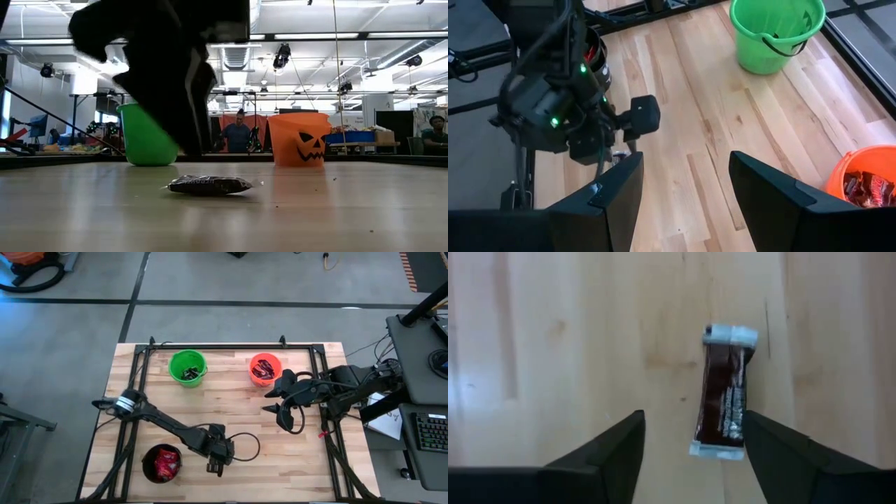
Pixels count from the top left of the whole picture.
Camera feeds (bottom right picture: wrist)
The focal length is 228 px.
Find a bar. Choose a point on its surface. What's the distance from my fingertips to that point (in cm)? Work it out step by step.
Where the fingertips would meet: at (694, 419), depth ≈ 11.0 cm
Bar: at (723, 392), depth ≈ 12.1 cm
Forward = object depth - fingertip depth = 12.1 - 11.0 = 1.1 cm
Right of the fingertips ≈ 1.7 cm
Down from the fingertips ≈ -1.3 cm
Total distance = sqrt(forward^2 + right^2 + down^2) = sqrt(1.1^2 + 1.7^2 + (-1.3)^2) = 2.4 cm
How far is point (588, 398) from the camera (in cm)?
15.4
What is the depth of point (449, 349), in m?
0.164
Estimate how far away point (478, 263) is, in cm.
16.4
